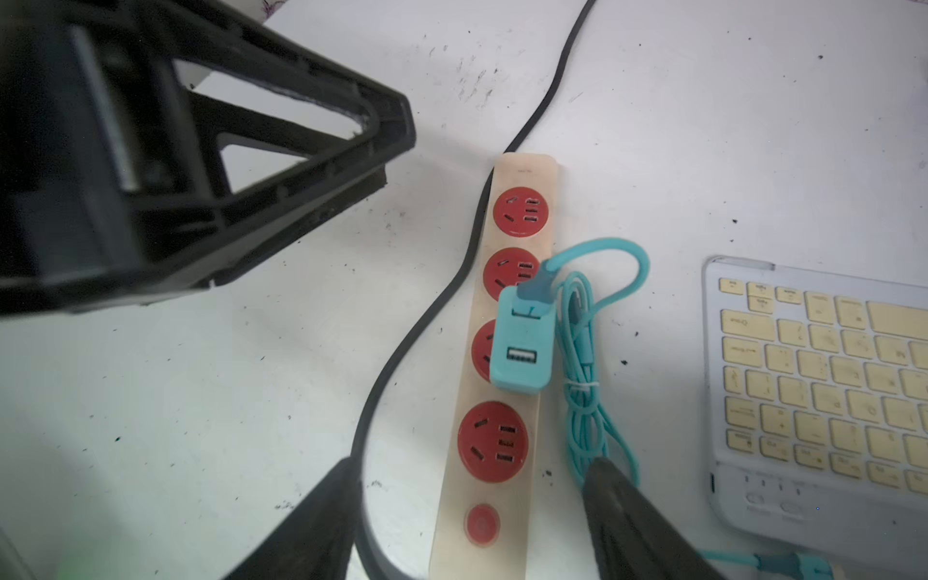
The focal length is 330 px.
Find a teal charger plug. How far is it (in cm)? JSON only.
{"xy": [523, 335], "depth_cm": 14.3}
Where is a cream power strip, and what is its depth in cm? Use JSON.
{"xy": [481, 526], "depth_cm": 15.9}
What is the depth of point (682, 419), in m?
0.196
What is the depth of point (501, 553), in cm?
15.5
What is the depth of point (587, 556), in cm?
17.6
